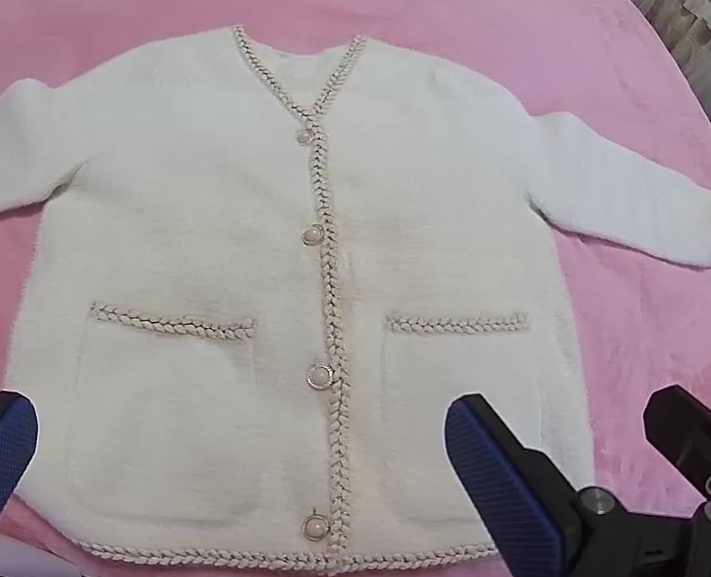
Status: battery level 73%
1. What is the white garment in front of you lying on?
The white garment is lying on a pink fabric surface.
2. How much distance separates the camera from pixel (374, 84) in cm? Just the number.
68.7
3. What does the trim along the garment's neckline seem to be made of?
The trim seems to be made of braided yarn.
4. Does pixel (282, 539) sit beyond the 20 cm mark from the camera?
Yes
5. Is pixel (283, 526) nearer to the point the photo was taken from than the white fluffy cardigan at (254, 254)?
Yes
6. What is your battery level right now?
73%
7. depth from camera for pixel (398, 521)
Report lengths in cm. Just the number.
44.5
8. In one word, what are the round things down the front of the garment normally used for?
Fastening
